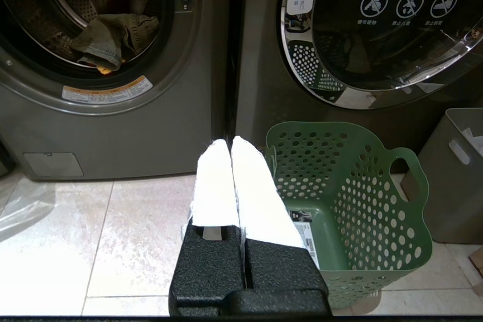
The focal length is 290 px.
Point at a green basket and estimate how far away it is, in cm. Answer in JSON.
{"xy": [349, 199], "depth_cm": 78.7}
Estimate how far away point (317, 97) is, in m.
0.750
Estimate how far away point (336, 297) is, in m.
0.615
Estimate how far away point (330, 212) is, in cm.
88.5
